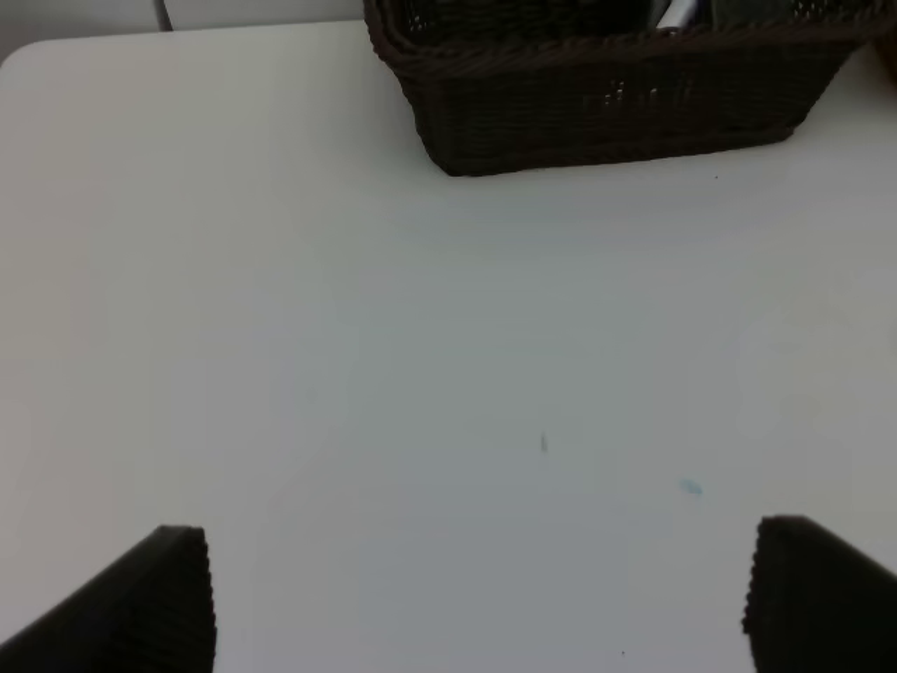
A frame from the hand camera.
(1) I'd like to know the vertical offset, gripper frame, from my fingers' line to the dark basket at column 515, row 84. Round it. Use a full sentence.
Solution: Aligning the fingers with the dark basket at column 515, row 84, as seen in the wrist camera, takes a vertical move of 2cm up.
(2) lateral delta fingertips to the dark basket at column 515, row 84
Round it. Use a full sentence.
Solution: The lateral move that lines the hand up with the dark basket at column 515, row 84 is 3cm right.
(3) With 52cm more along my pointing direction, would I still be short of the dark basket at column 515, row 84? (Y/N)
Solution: N
